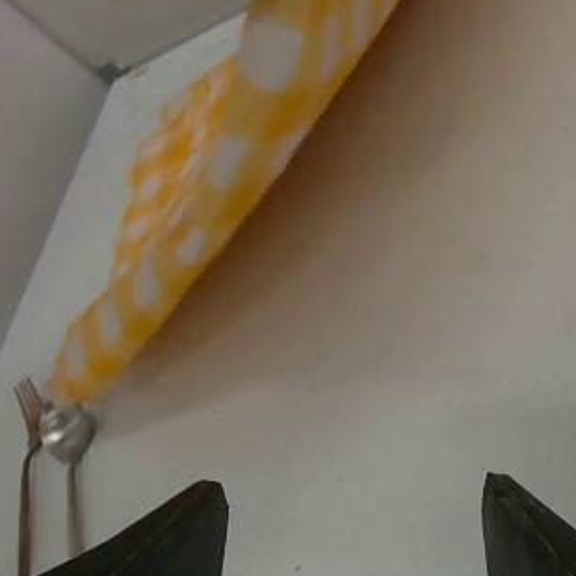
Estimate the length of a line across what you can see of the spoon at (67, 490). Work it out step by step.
True size ≈ 9.7 cm
Edge pixels: (67, 405), (67, 539)
Apparent size = 539 - 405 = 134 px
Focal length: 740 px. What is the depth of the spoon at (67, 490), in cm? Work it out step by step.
Distance from the camera = focal length × true size / apparent size = 740 × 9.7 / 134 = 53.6 cm
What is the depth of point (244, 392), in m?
0.448
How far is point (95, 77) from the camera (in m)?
0.860
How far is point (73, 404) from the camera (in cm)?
53.4
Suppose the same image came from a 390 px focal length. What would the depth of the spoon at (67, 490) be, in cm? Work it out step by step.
Distance from the camera = focal length × true size / apparent size = 390 × 9.7 / 134 = 28.2 cm
